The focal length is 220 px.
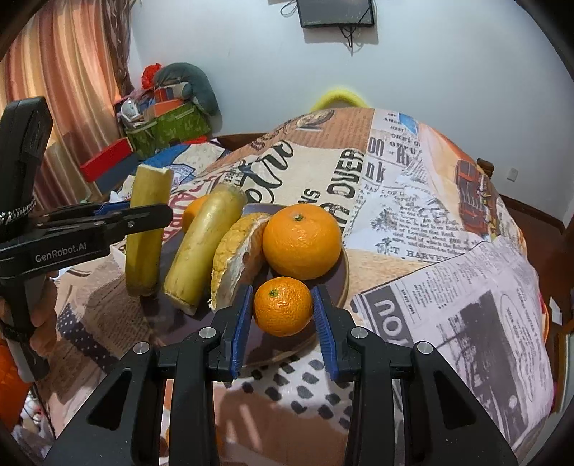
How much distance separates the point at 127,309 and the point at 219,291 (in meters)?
0.133

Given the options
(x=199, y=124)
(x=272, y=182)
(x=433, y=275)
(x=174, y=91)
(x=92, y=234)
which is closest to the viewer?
(x=92, y=234)

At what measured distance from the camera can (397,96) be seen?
0.935 m

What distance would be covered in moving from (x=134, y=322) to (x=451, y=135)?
1542 mm

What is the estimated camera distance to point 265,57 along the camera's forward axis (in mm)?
1034

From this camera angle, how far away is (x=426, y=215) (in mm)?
243

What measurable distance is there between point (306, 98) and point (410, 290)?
1.341m

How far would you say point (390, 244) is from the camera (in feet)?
0.686

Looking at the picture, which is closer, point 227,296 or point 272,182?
point 227,296

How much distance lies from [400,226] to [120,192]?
101.7 centimetres

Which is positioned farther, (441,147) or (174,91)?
(174,91)

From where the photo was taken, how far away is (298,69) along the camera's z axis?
1.036 meters

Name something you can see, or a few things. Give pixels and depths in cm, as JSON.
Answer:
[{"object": "pale yellow pomelo wedge", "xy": [233, 258], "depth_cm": 14.8}, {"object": "small orange", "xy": [282, 307], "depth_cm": 10.4}, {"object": "dark round plate", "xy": [343, 276], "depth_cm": 17.5}, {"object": "newspaper-print cloth", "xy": [413, 201], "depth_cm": 27.0}]

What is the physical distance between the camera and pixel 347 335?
7.3cm

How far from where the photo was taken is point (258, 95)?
4.086 ft

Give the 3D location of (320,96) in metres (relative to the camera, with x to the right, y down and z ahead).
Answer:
(0.235, -0.846, 1.124)

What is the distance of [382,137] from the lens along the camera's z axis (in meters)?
0.384

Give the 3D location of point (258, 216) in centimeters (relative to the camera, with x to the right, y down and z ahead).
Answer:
(-1.9, -1.8, 18.7)
